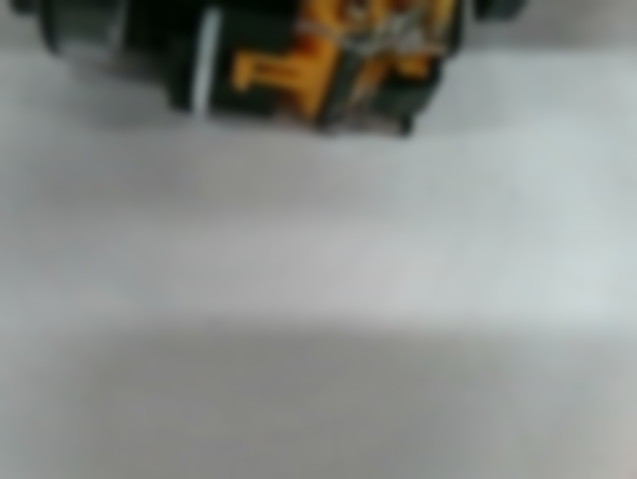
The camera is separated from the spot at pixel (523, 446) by 13.1 cm.
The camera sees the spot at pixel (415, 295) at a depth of 14.0 cm.
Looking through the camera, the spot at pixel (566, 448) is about 13.2 cm away.
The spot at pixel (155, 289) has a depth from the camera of 13.5 cm.
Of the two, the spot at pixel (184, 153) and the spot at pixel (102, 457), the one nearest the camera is the spot at pixel (102, 457).
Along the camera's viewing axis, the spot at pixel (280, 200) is 14.4 cm out.
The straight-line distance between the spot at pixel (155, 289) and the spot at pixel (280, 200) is 2.7 cm.
